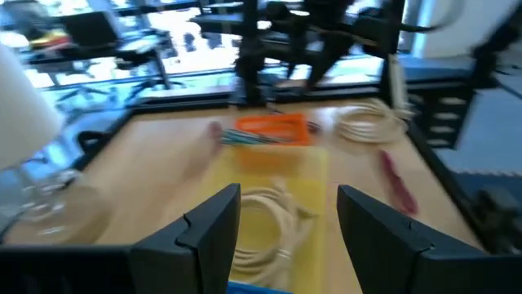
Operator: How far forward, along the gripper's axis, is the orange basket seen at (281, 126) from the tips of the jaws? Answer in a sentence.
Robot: Counting only the direction the gripper points, the orange basket seen at (281, 126) is ahead of the jaw tips by 44.0 centimeters.
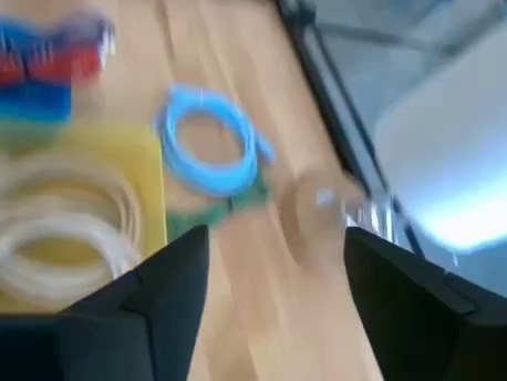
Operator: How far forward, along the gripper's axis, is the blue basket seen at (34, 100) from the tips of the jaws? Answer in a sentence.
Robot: Counting only the direction the gripper points, the blue basket seen at (34, 100) is ahead of the jaw tips by 23.0 centimeters.
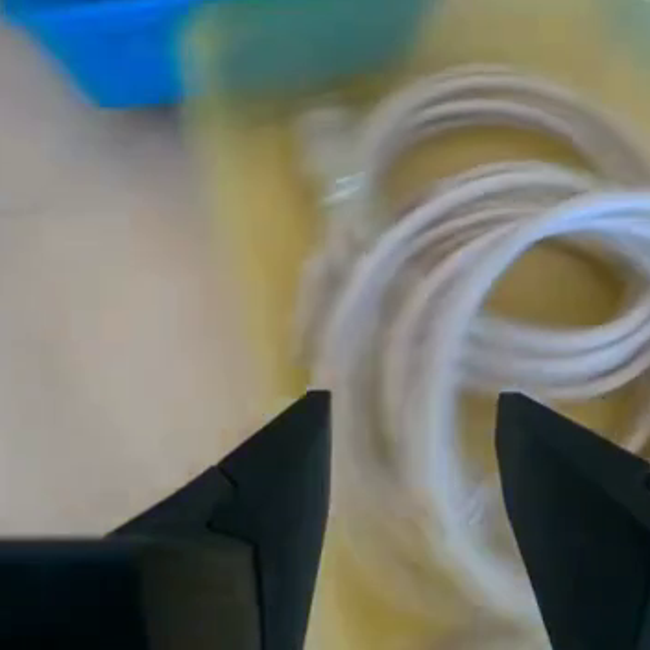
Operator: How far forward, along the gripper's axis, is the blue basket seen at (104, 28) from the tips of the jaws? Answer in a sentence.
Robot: Counting only the direction the gripper points, the blue basket seen at (104, 28) is ahead of the jaw tips by 12.0 centimeters.
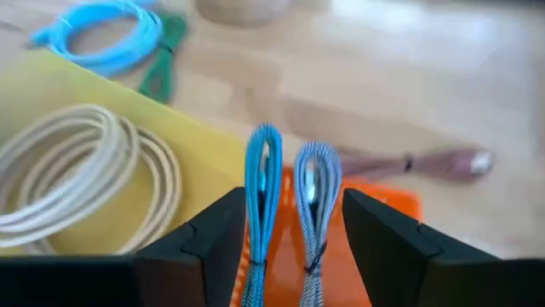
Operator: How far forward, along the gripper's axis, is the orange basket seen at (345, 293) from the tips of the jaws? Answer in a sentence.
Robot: Counting only the direction the gripper points, the orange basket seen at (345, 293) is ahead of the jaw tips by 3.1 centimeters.
